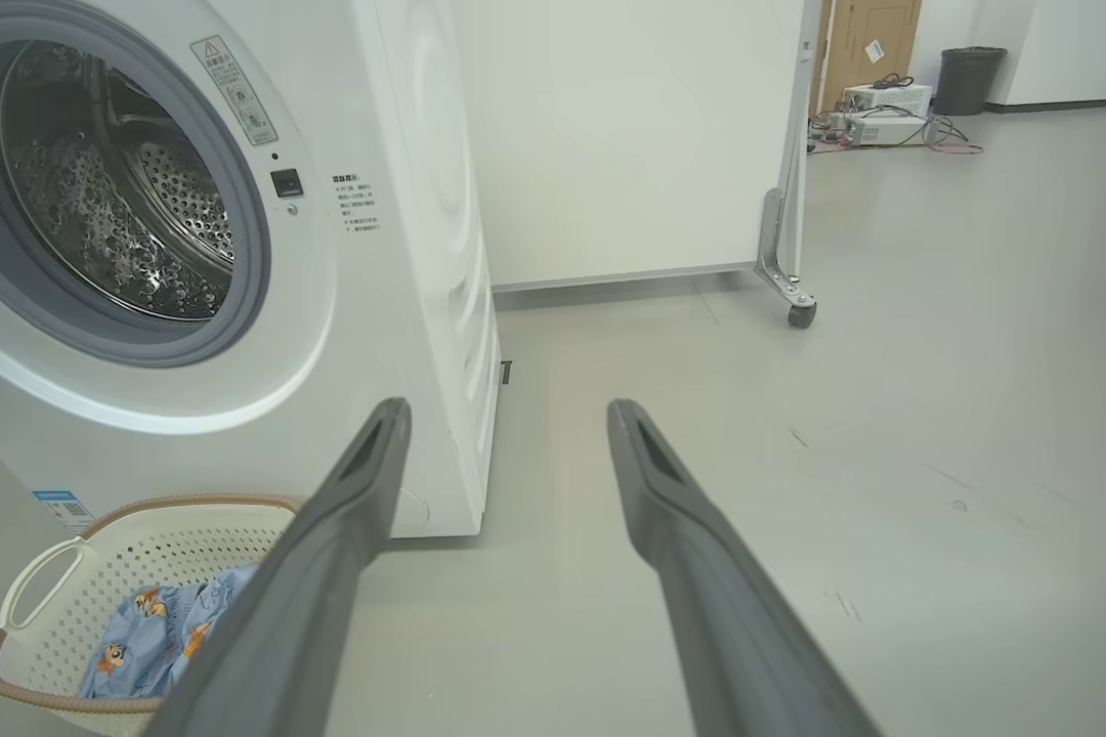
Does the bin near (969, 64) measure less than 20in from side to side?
yes
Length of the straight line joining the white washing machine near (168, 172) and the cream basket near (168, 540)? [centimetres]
51.4cm
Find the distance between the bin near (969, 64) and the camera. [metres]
2.025m
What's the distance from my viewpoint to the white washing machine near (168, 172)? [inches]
27.8in
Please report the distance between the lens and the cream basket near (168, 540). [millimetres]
601mm
